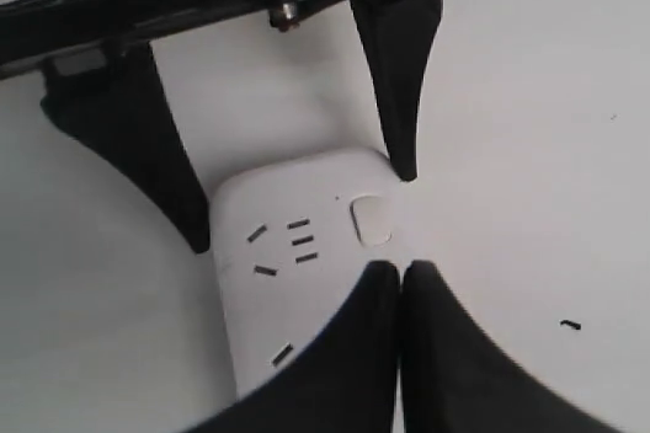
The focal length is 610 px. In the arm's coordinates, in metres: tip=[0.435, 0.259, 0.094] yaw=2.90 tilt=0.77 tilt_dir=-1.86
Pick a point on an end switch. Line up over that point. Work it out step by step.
End switch: pixel (369, 220)
Spot straight below the gripper: (372, 380)
Offset right in the image ≈ -0.004 m
Offset up in the image ≈ 0.053 m
Image right, in the arm's axes = (cos(yaw), sin(yaw)) = (cos(2.90), sin(2.90)) = (-0.971, 0.239)
Image up, in the arm's axes = (-sin(yaw), cos(yaw)) = (-0.239, -0.971)
Move = offset right × image right + offset up × image up = -0.004 × (-0.971, 0.239) + 0.053 × (-0.239, -0.971) = (-0.009, -0.052) m
Goal = tip + move = (0.435, 0.259) + (-0.009, -0.052) = (0.426, 0.207) m
Length of the move = √((-0.009)² + (-0.052)²) = 0.053 m
Lined up before the move (within 0.02 m)? 0.053 ≥ 0.02, so no
